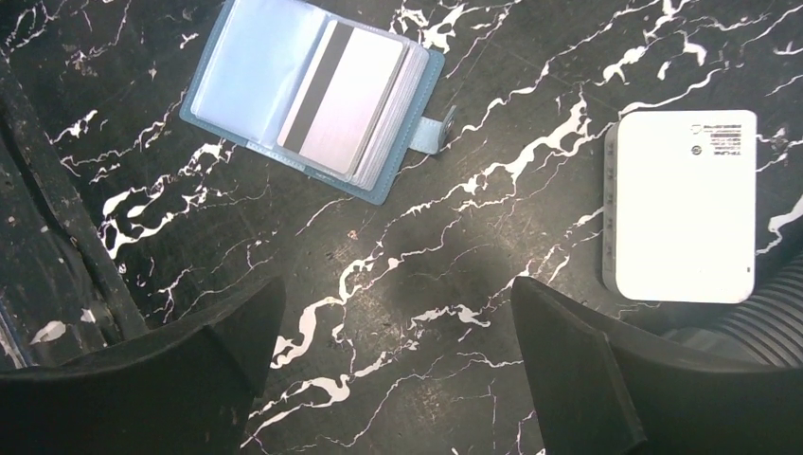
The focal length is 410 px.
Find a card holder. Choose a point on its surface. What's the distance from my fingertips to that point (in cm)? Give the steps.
Where the fingertips would meet: pixel (396, 284), depth ≈ 14.9 cm
Card holder: pixel (246, 82), depth ≈ 26.8 cm
Ahead = object depth − fingertip depth = 26.8 − 14.9 = 11.9 cm
Right of the fingertips ≈ -10.0 cm
Down from the fingertips ≈ -11.6 cm
Straight-line distance = √(ahead² + right² + down²) = √(11.9² + (-10.0)² + (-11.6)²) = 19.4 cm
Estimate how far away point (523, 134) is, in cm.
25.4
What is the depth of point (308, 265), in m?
0.273
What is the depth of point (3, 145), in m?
0.312
